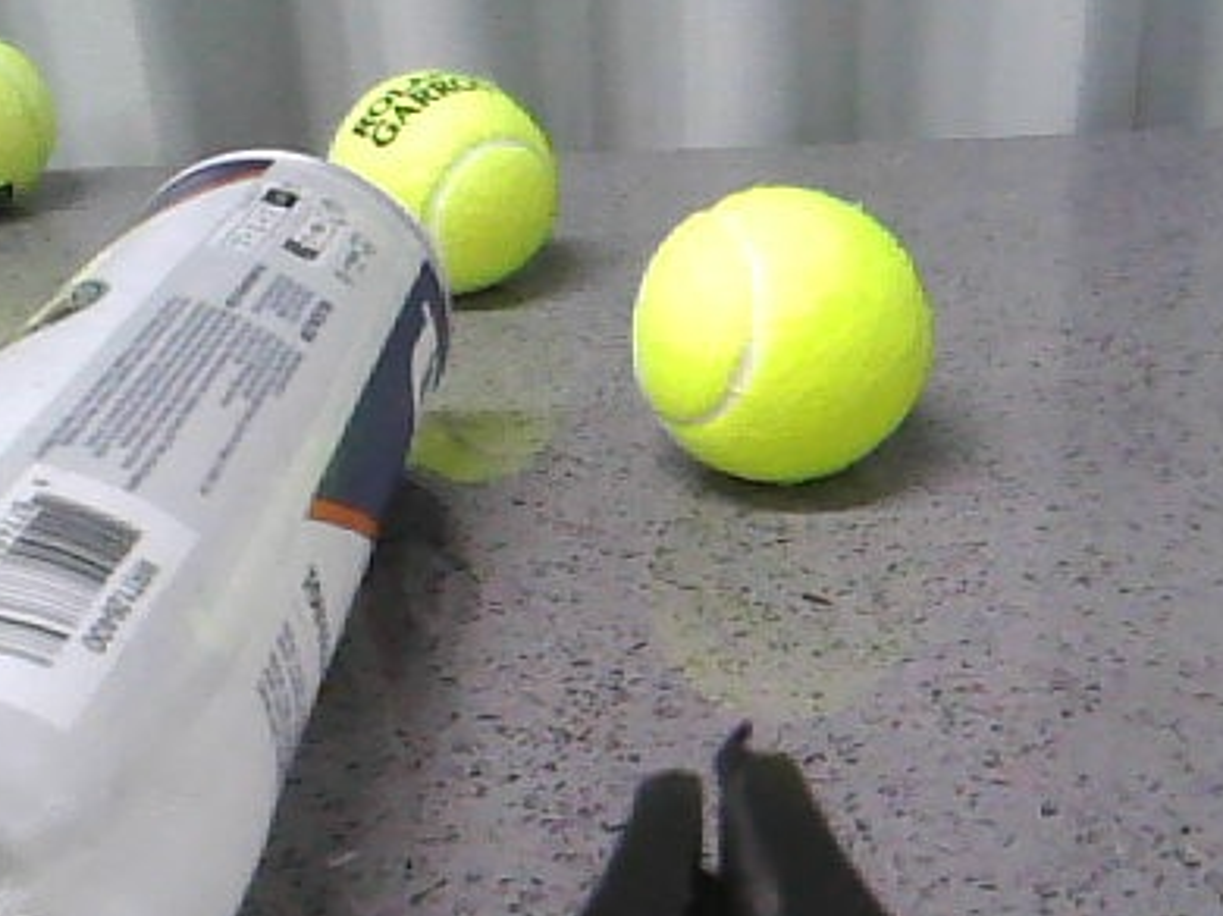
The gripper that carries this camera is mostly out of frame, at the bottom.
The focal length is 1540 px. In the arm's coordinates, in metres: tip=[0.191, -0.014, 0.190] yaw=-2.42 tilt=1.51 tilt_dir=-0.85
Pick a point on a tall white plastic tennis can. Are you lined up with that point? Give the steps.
Tall white plastic tennis can: at (7, 688)
Going straight down, the gripper lands: below the picture
Offset right in the picture ≈ -0.082 m
Offset up in the picture ≈ 0.056 m
Picture right, in the arm's axes = (cos(yaw), sin(yaw)) = (cos(-2.42), sin(-2.42)) = (-0.751, -0.661)
Picture up, in the arm's axes = (-sin(yaw), cos(yaw)) = (0.661, -0.751)
Move = offset right × picture right + offset up × picture up = -0.082 × (-0.751, -0.661) + 0.056 × (0.661, -0.751) = (0.099, 0.012) m
New position = tip + move = (0.191, -0.014) + (0.099, 0.012) = (0.290, -0.002) m
Length of the move = √(0.099² + 0.012²) = 0.100 m
Lined up (within 0.02 m)? 0.100 ≥ 0.02, so no
